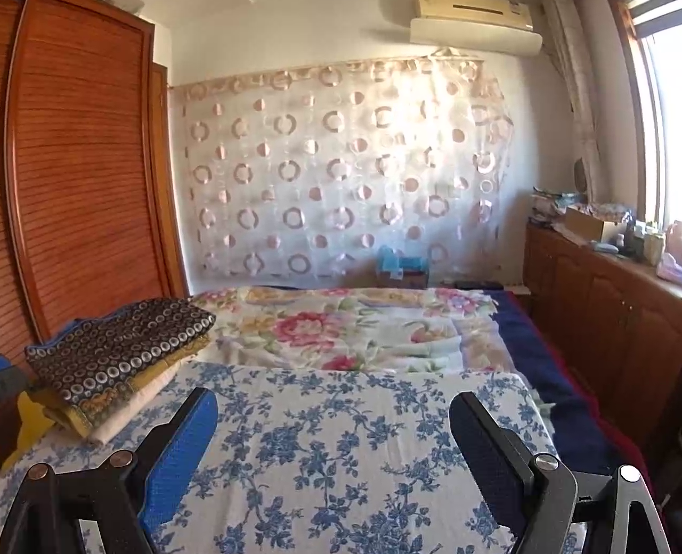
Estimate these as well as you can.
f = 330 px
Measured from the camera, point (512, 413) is 34 cm away.
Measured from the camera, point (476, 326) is 112 cm away.
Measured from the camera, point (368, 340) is 109 cm away.
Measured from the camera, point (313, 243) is 215 cm away.
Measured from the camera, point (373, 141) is 192 cm away.
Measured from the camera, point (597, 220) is 124 cm away.
